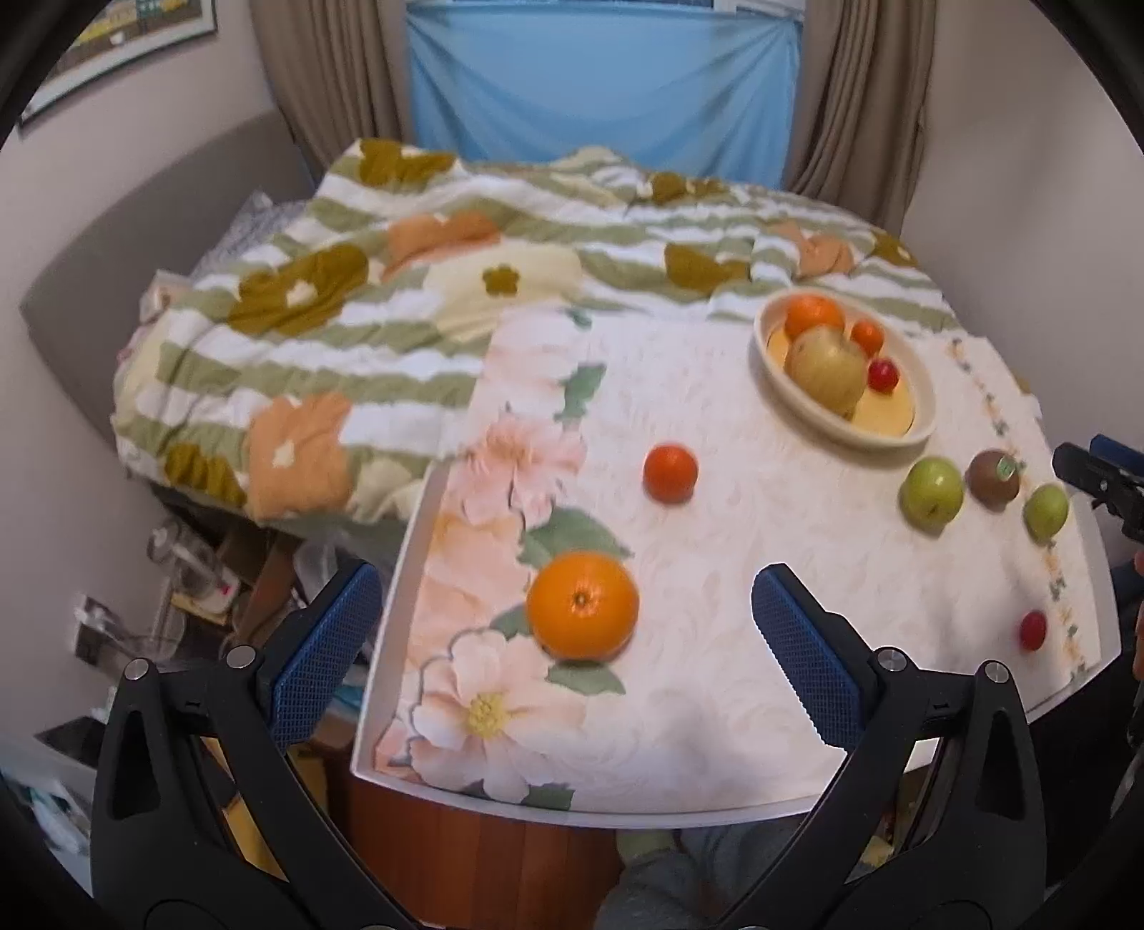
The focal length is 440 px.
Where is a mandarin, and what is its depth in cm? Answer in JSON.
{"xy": [671, 473], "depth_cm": 27.1}
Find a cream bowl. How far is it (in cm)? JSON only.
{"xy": [923, 401], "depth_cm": 31.7}
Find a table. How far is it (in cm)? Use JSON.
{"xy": [387, 716], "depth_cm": 19.6}
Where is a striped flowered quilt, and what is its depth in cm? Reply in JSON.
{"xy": [322, 337], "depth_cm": 71.2}
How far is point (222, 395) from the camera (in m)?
0.613
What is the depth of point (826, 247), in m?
0.841
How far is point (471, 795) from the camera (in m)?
0.164
